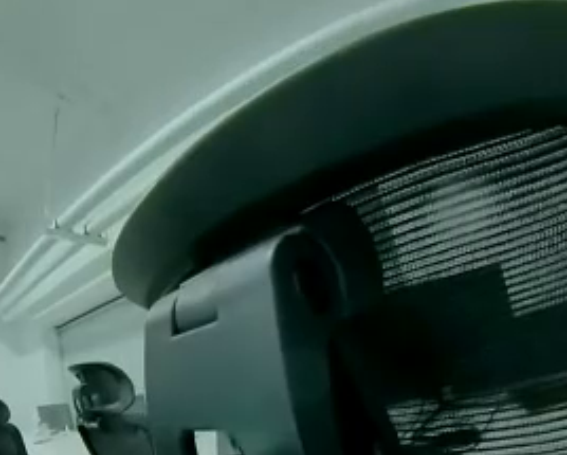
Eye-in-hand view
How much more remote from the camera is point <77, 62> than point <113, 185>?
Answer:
0.51 m
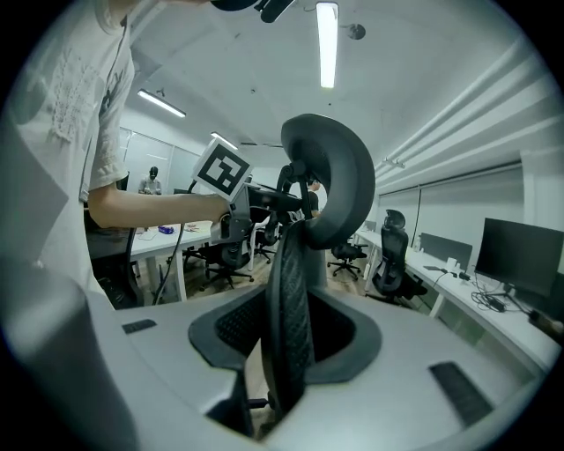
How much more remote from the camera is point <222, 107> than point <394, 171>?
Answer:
0.56 m
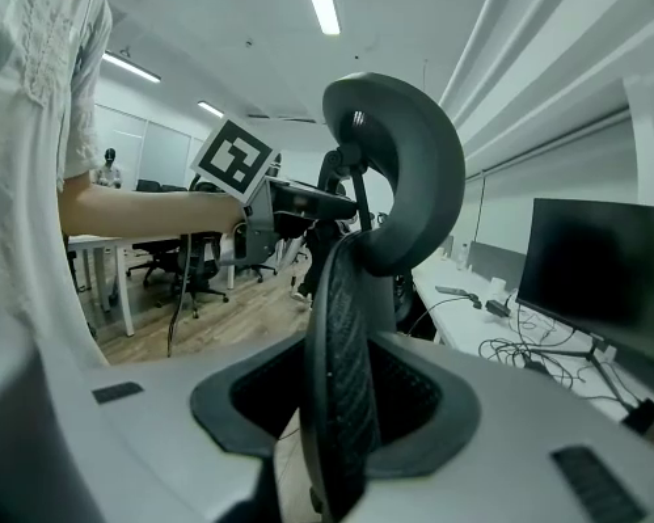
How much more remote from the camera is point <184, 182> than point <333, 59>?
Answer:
1.66 m
